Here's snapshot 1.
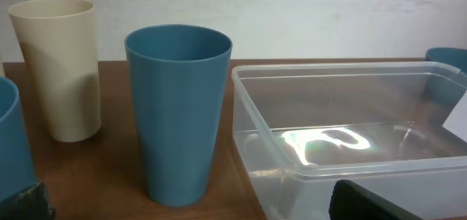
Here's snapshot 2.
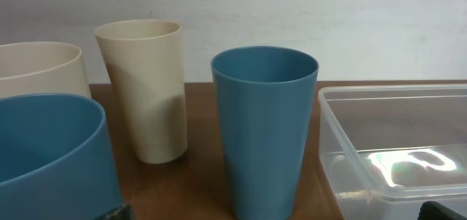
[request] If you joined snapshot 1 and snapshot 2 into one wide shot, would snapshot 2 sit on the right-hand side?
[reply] no
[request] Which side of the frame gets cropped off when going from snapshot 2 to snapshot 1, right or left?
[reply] left
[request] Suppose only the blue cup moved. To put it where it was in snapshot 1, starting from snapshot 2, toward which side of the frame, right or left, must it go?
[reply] left
